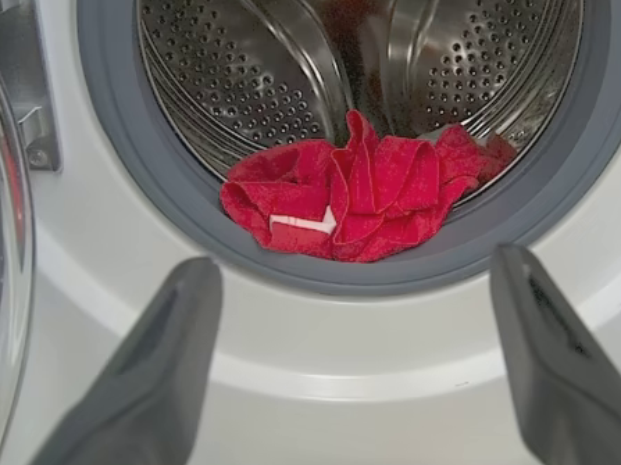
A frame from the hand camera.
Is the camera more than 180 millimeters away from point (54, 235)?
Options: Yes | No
Yes

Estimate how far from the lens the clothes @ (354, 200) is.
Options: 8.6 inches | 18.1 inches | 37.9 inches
18.1 inches

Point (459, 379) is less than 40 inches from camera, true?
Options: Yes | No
Yes

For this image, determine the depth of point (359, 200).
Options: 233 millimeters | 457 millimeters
457 millimeters

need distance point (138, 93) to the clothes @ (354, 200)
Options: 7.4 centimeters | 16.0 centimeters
16.0 centimeters

